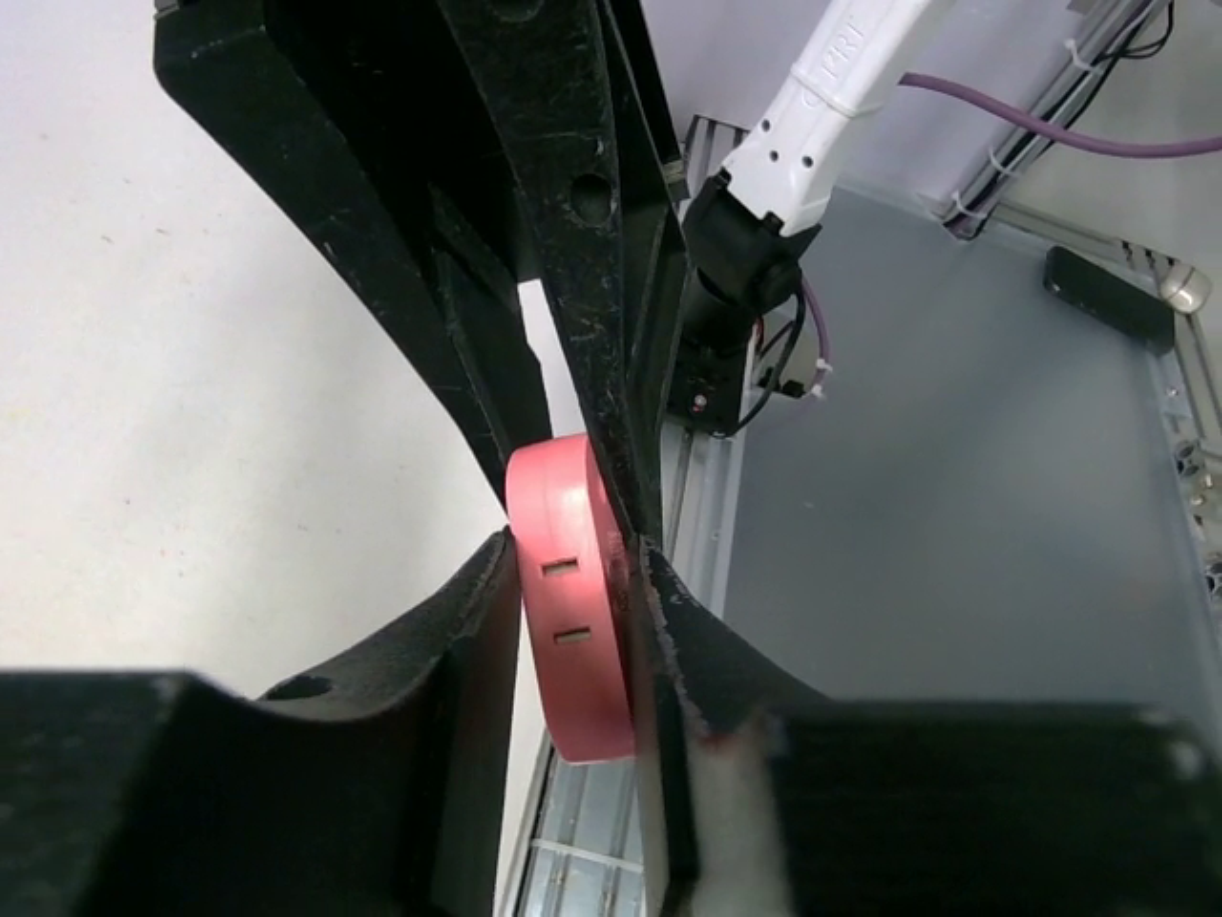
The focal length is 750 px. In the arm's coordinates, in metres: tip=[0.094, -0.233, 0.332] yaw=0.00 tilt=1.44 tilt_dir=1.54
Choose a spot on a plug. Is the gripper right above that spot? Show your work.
Plug: at (575, 612)
Where the gripper would land: (578, 552)
Gap right in the image ≈ -0.002 m
Gap up in the image ≈ -0.015 m
Image right, in the arm's axes = (cos(yaw), sin(yaw)) = (cos(0.00), sin(0.00)) = (1.000, 0.000)
Image up, in the arm's axes = (-sin(yaw), cos(yaw)) = (0.000, 1.000)
Move = gap right × image right + gap up × image up = -0.002 × (1.000, 0.000) + (-0.015) × (0.000, 1.000) = (-0.002, -0.015) m
Target = tip + move = (0.094, -0.233) + (-0.002, -0.015) = (0.092, -0.248) m
Distance to move = √((-0.002)² + (-0.015)²) = 0.015 m
Lined up (within 0.02 m)? 0.015 < 0.02, so yes
